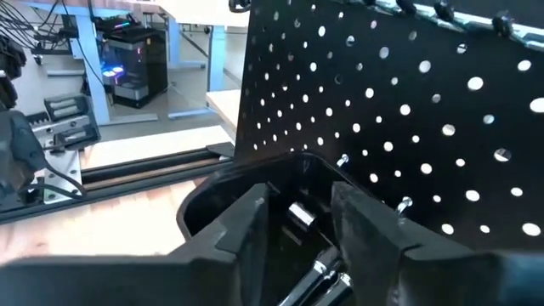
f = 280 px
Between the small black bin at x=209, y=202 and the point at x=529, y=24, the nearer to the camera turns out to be the point at x=529, y=24.
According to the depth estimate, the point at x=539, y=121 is 4.5 inches from the camera.
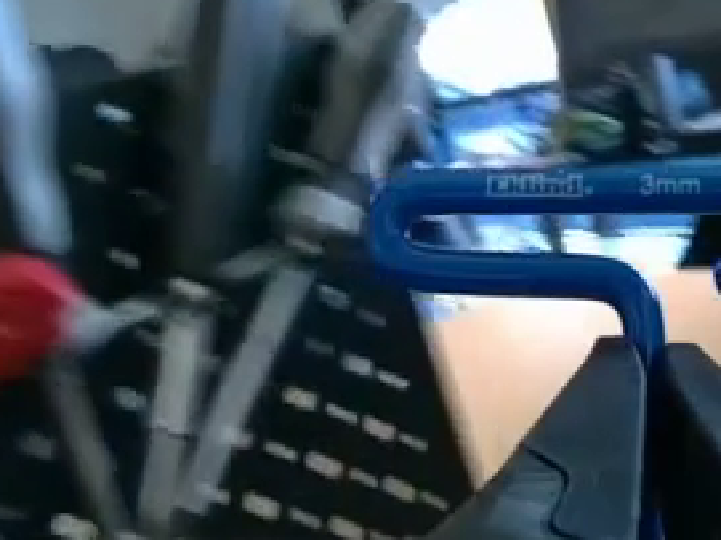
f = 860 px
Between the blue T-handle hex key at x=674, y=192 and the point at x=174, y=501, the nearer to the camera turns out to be the blue T-handle hex key at x=674, y=192.
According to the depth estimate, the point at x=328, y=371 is 12.2 inches from the camera.
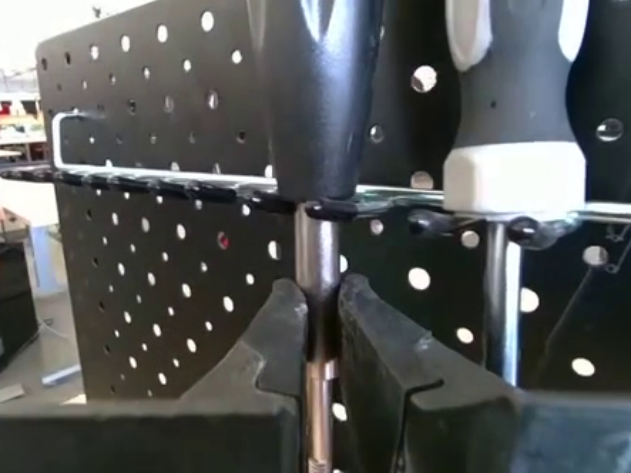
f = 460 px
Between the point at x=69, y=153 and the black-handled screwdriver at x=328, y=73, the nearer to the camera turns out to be the black-handled screwdriver at x=328, y=73.
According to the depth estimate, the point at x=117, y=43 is 7.1 inches from the camera.
